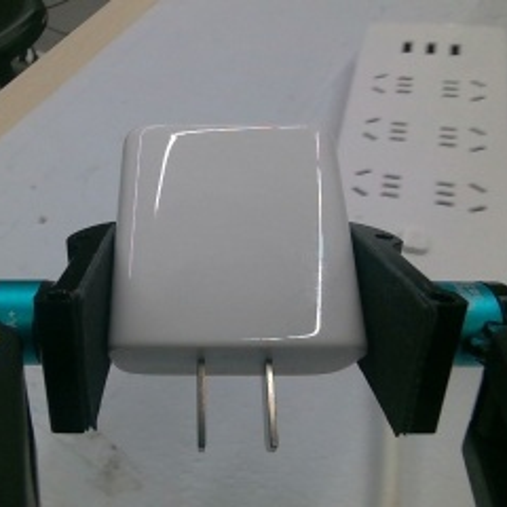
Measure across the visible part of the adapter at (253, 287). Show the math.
True size ≈ 4.9 cm
Edges: (113, 287), (355, 287)
Size in the image = 355 - 113 = 242 px
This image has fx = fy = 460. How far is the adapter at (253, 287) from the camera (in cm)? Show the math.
Depth = focal length × true size / size in the image = 460 × 4.9 / 242 = 9.3 cm
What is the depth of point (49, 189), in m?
0.311
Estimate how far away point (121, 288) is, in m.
0.094
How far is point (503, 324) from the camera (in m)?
0.077
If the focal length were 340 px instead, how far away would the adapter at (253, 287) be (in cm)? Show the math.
Depth = focal length × true size / size in the image = 340 × 4.9 / 242 = 6.9 cm
